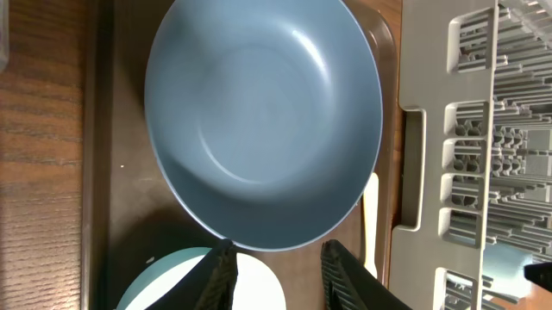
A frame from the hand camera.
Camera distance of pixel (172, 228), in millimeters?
About 203 mm.
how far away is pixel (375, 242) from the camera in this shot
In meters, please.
About 0.333 m.
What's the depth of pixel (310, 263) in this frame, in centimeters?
About 28.1 cm.
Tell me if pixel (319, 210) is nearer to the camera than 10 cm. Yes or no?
No.
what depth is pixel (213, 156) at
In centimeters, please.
About 21.4 cm.
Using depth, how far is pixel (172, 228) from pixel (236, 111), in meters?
About 0.101 m.
